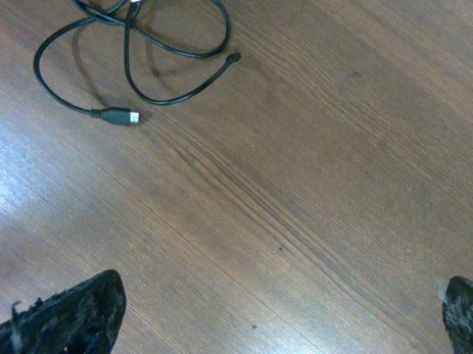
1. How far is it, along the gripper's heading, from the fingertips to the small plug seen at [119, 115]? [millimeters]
Approx. 321 mm
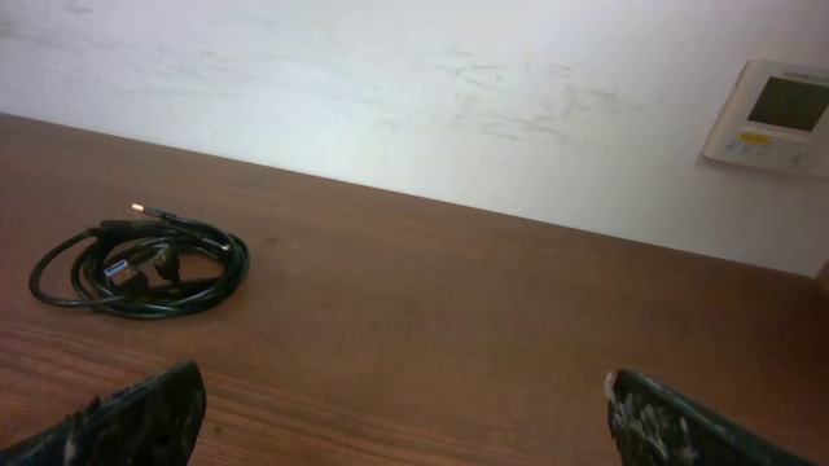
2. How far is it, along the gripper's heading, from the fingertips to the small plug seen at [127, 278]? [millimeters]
Approx. 217 mm
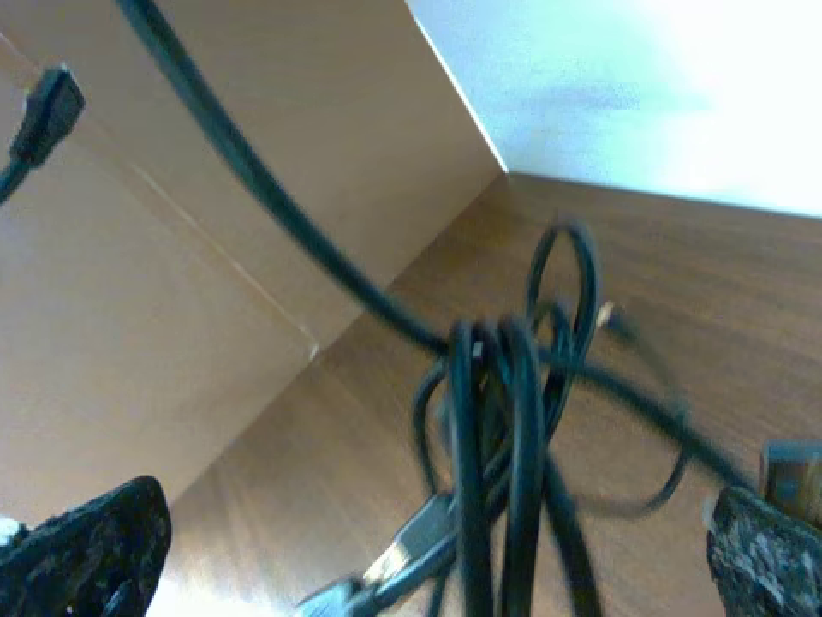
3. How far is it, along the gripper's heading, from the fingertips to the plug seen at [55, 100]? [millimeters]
Approx. 122 mm
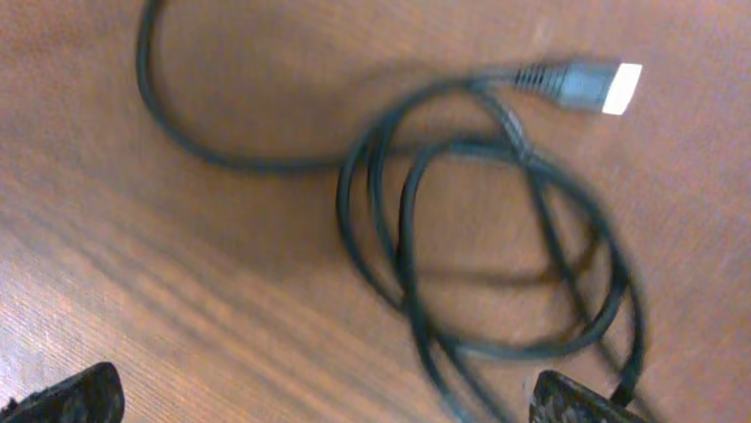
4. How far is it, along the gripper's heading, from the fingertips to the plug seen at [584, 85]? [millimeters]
Approx. 151 mm
